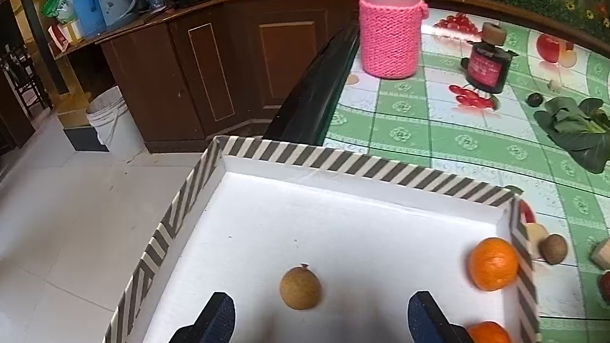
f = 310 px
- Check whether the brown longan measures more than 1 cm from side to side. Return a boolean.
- true
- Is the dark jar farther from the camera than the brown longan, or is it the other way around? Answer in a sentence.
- Of the dark jar and the brown longan, the one sitting further away is the dark jar.
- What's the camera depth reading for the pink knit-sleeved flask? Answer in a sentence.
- The camera is separated from the pink knit-sleeved flask by 27.7 cm.
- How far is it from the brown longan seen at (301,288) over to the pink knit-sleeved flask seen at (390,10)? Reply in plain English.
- Straight-line distance, the brown longan to the pink knit-sleeved flask: 30.3 cm.
